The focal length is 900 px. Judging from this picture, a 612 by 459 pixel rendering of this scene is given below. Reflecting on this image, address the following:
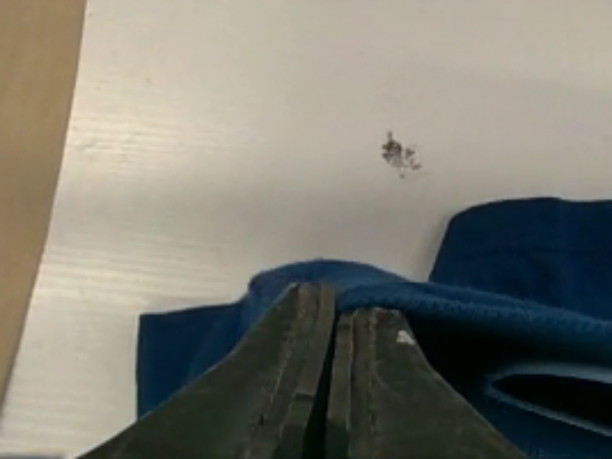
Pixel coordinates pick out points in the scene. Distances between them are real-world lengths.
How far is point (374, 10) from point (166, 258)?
150 mm

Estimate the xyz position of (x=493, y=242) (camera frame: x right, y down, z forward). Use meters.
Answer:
(0.082, 0.005, 0.386)

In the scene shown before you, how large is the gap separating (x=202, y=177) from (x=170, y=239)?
1.18 inches

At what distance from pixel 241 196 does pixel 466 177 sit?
102 millimetres

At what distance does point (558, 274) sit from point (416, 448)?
324 millimetres

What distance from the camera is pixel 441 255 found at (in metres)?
0.386

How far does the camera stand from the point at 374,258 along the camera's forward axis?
1.287 feet

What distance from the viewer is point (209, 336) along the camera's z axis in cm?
36.7

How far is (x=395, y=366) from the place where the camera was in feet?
0.347

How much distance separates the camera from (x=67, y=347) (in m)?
0.366

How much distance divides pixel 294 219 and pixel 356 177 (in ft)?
0.111

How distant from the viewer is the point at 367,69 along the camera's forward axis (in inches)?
16.13

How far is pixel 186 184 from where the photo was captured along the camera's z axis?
387mm

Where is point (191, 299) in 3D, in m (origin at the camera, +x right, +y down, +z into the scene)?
(-0.047, 0.029, 0.377)

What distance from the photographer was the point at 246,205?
1.275ft

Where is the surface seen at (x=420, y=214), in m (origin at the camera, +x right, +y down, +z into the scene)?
(0.052, -0.007, 0.399)

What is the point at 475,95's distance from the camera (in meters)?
0.415
